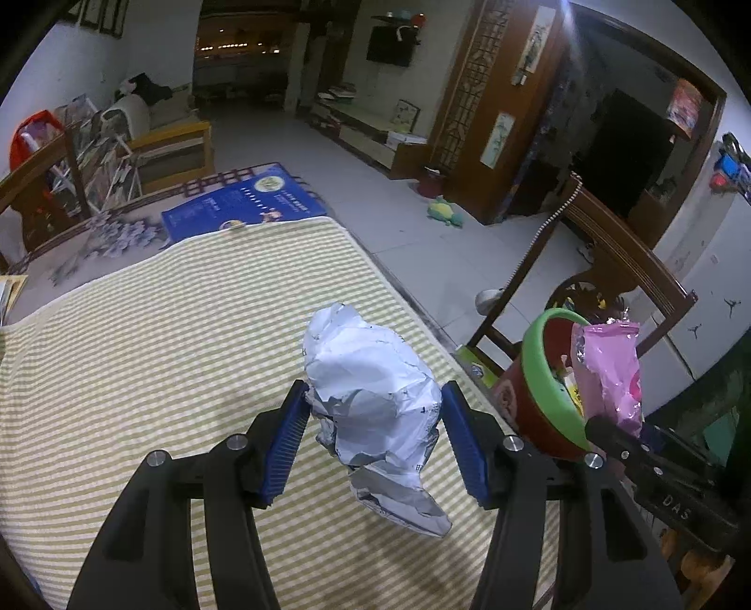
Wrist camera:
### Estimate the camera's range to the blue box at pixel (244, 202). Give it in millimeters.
around 434 millimeters

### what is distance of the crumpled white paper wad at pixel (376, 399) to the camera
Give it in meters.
around 0.097 meters

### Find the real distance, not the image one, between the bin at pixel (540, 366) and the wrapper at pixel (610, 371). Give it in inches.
around 6.2 inches

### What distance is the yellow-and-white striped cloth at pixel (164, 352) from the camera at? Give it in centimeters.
around 25.0 centimeters

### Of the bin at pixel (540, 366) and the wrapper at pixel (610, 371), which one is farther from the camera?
the bin

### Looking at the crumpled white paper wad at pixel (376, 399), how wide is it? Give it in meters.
around 0.047 meters

